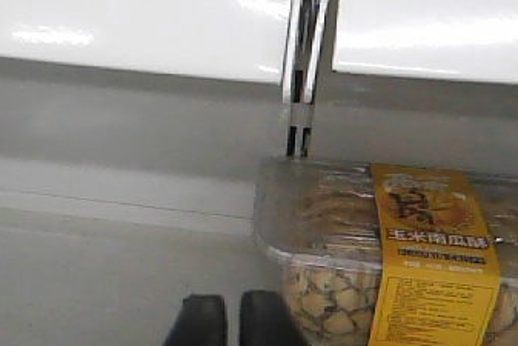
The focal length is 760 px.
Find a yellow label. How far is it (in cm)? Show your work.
Position in the image: (429, 262)
Edge pixels: (382, 263), (499, 266)
Size in the image = √((499 - 382)² + (266 - 263)²) = 117 px
Actual size ≈ 7.3 cm
Distance = focal length · actual size / size in the image = 760 · 7.3 / 117 = 47.4 cm
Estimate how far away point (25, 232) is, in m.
0.660
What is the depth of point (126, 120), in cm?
64.4
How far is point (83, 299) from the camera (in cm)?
58.0
